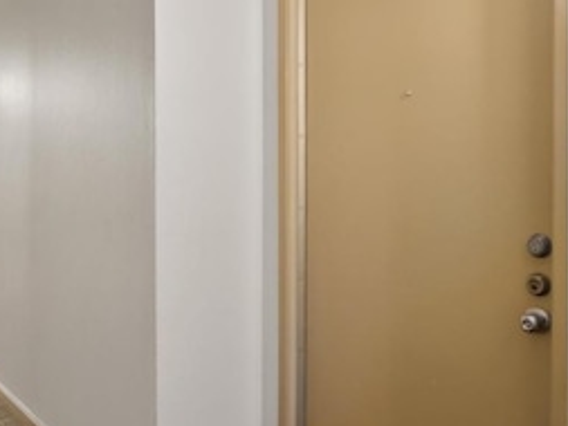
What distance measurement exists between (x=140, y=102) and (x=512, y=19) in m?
1.29

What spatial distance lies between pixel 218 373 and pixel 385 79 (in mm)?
1306

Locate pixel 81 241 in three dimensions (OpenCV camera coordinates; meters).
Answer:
(-0.94, 0.12, 2.59)

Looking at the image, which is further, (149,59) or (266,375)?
(266,375)

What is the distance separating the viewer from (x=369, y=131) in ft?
6.93

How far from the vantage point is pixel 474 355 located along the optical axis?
190cm

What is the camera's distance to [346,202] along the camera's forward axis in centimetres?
221

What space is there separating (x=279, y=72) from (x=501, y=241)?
105 centimetres

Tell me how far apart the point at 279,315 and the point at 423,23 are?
48.7 inches

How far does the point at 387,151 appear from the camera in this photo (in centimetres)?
207

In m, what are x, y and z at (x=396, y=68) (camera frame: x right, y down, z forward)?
(0.37, -0.50, 2.02)

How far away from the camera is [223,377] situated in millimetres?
2396

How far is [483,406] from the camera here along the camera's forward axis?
74.6 inches

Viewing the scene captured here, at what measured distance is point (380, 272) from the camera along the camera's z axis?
213 centimetres

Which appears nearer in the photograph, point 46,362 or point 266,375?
point 266,375

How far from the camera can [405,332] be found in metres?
2.08

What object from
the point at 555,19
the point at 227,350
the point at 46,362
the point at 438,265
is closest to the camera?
the point at 555,19

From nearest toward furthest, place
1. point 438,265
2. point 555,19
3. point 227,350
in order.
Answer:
point 555,19 → point 438,265 → point 227,350

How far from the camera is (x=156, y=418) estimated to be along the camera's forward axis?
2.18 meters

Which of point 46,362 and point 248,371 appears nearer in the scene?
point 248,371

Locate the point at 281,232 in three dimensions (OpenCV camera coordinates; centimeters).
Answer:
(-3, 7, 238)

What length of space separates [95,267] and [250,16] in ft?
4.16

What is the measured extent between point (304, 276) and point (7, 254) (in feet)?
6.50
